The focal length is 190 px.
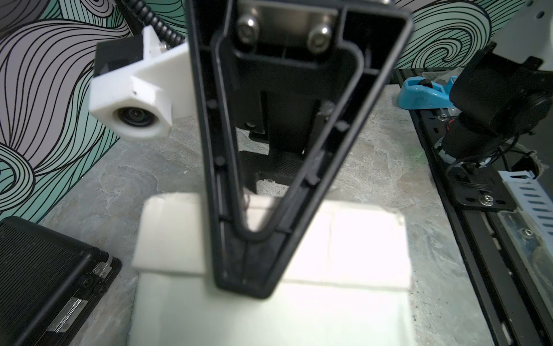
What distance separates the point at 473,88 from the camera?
0.816 ft

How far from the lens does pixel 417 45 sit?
0.495m

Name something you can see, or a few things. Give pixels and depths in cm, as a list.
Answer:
- box (344, 314): 4.6 cm

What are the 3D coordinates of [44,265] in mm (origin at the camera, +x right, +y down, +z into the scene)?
(-293, 107, 247)

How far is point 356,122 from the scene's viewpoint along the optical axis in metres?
0.049

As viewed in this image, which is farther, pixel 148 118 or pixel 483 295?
pixel 483 295

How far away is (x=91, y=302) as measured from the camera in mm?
256

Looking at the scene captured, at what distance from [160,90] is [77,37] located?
0.585 m

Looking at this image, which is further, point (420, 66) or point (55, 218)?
point (420, 66)

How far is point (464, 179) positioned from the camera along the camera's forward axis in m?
0.291

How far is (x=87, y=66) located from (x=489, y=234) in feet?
2.765

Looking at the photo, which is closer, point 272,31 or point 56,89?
point 272,31

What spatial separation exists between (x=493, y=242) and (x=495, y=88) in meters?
0.179

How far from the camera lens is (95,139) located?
19.83 inches

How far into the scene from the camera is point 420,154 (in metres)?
0.351

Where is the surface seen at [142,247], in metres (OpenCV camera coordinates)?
(-0.036, 0.018, 0.053)

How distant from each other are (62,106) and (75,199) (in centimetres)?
20.5

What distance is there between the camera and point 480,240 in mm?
252
